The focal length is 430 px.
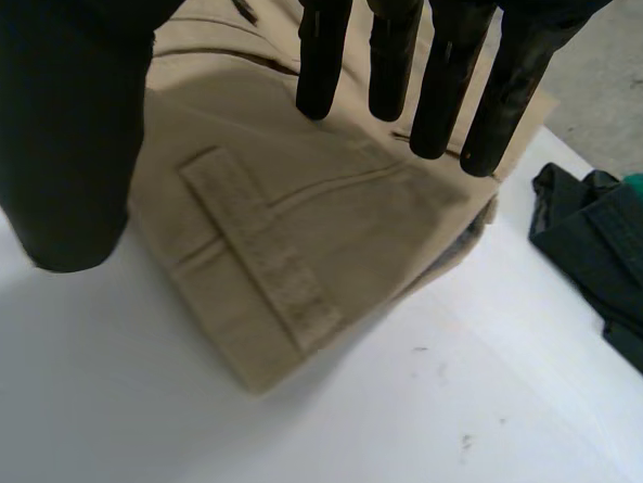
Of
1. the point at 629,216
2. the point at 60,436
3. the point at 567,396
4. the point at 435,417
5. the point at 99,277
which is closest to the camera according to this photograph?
the point at 60,436

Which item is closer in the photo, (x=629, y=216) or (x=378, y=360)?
(x=378, y=360)

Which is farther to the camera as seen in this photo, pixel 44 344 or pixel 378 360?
pixel 378 360

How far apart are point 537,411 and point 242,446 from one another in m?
0.129

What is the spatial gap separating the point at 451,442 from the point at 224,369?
0.267 ft

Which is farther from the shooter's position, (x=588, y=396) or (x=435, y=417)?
(x=588, y=396)

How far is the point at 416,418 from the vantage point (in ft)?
0.466

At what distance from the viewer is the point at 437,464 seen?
0.136 m

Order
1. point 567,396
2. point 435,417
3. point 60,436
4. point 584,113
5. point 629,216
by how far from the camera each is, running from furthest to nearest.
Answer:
point 584,113 > point 629,216 > point 567,396 > point 435,417 > point 60,436

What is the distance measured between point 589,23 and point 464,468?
62.2cm

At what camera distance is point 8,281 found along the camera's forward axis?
0.104 m

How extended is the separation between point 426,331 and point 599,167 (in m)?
0.578

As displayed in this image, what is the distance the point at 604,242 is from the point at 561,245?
0.023m

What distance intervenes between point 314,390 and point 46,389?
71 mm

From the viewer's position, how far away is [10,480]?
0.086 meters

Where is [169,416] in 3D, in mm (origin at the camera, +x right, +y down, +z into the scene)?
(-38, 44, 106)

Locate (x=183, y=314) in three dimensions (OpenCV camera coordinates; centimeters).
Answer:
(-4.0, 2.1, 12.3)

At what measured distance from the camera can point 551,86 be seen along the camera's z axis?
598mm

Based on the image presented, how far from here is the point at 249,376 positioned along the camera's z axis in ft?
0.389

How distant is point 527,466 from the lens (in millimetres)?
154

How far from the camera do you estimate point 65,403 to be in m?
0.096

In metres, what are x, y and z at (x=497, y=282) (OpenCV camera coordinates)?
(0.093, 0.022, 0.227)

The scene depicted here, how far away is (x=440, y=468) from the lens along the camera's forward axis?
0.446 ft
